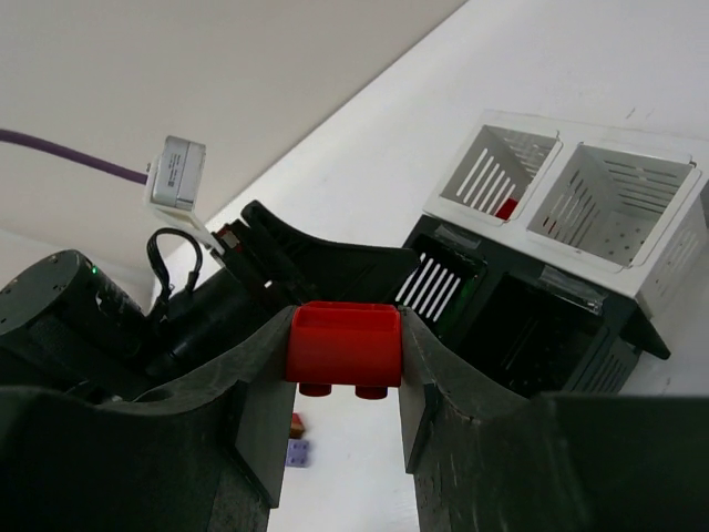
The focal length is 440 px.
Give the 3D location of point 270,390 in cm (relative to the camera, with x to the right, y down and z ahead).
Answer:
(-2.2, 3.0, 10.2)

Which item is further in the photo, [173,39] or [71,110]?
[71,110]

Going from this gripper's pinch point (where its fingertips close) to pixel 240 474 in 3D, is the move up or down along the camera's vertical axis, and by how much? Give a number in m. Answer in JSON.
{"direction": "down", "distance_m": 0.020}

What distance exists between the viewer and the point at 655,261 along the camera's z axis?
0.25 meters

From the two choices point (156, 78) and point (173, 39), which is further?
point (156, 78)

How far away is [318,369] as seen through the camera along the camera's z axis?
0.12m

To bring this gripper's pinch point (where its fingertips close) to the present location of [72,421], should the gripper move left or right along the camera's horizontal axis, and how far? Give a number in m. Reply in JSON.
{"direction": "left", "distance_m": 0.021}

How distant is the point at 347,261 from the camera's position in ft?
0.89

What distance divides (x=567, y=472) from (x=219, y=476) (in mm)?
57

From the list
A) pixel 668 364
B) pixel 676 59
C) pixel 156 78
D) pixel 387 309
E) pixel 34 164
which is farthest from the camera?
pixel 34 164

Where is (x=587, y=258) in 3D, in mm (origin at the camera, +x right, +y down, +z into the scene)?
(143, -3, 277)

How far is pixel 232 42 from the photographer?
674 mm

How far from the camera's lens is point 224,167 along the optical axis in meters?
0.87

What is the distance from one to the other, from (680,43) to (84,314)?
0.56 meters

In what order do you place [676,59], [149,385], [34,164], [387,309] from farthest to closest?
[34,164], [676,59], [149,385], [387,309]

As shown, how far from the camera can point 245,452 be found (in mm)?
82

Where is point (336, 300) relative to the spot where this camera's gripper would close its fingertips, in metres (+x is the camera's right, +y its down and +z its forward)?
(-0.011, 0.004, 0.117)

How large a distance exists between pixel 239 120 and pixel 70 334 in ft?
2.17

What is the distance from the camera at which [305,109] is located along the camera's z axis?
792 millimetres

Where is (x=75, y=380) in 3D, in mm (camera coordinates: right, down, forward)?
(-150, 61, 223)

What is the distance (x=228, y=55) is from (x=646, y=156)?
24.84 inches

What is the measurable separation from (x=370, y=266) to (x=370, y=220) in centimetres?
35.4

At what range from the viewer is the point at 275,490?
0.11m

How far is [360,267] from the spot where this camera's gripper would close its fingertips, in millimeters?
127

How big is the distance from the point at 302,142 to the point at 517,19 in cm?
42.4

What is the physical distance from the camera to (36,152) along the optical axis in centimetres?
77.7

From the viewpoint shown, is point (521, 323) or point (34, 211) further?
point (34, 211)
